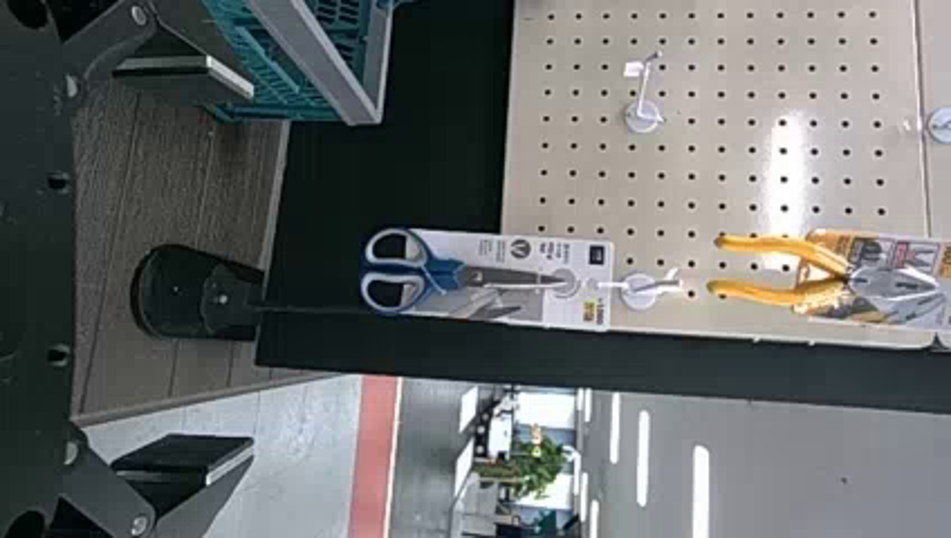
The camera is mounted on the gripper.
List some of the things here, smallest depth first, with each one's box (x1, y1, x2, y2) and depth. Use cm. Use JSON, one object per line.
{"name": "yellow pliers", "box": [709, 235, 938, 314], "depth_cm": 36.9}
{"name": "blue scissors", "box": [361, 229, 565, 314], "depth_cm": 40.5}
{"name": "white pegboard hook", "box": [594, 269, 684, 309], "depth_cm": 44.3}
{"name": "beige pegboard", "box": [502, 0, 933, 347], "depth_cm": 47.7}
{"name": "white pegboard hook", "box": [624, 52, 666, 134], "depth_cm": 48.5}

